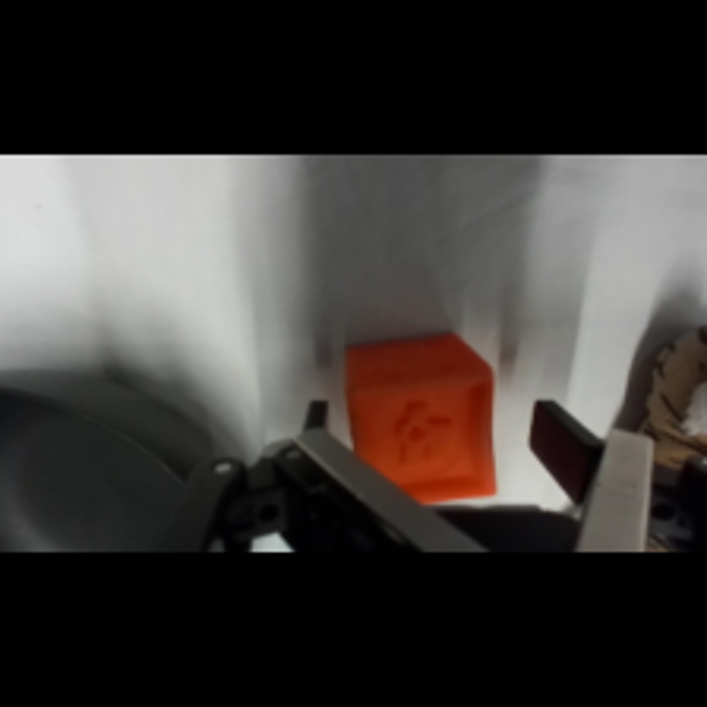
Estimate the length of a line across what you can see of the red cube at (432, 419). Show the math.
Real span ≈ 5.4 cm
Edge pixels: (352, 422), (491, 417)
Apparent span = √((491 - 352)² + (422 - 417)²) = 139 px
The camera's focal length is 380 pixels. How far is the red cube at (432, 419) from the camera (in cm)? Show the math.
Depth = focal length · real span / apparent span = 380 · 5.4 / 139 = 14.8 cm
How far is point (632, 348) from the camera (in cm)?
19.2
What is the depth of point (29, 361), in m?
0.187
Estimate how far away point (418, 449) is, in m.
0.151
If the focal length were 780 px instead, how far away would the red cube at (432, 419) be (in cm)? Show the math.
Depth = focal length · real span / apparent span = 780 · 5.4 / 139 = 30.3 cm
